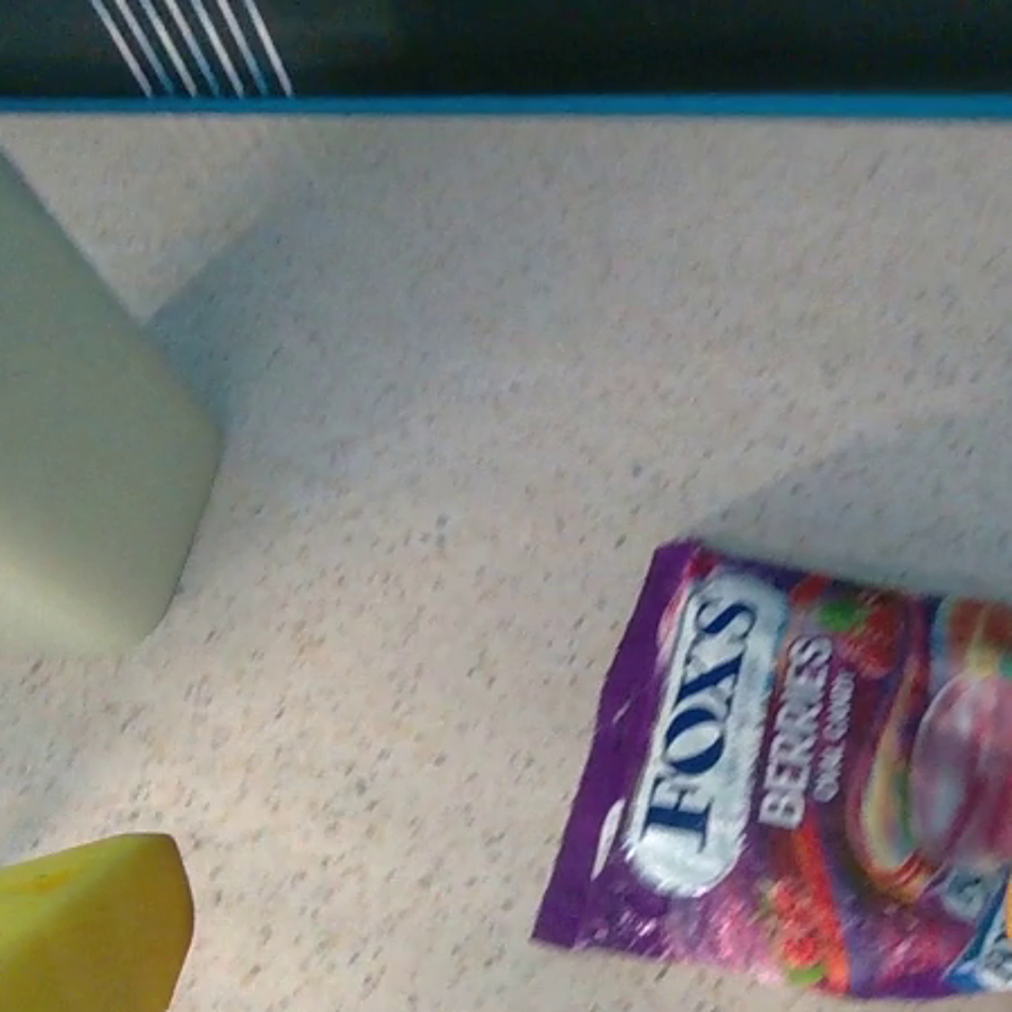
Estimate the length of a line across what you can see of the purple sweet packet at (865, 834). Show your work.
Actual span ≈ 10.9 cm
Edges: (835, 993), (911, 596)
Span in the image = sqrt((911 - 835)^2 + (993 - 596)^2) = 404 px
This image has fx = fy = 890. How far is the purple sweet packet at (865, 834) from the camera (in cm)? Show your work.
Depth = focal length * actual span / span in the image = 890 * 10.9 / 404 = 24.0 cm
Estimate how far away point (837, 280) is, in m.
0.372
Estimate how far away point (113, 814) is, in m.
0.306
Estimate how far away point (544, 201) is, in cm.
43.3
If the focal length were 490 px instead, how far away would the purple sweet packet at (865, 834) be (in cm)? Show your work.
Depth = focal length * actual span / span in the image = 490 * 10.9 / 404 = 13.2 cm
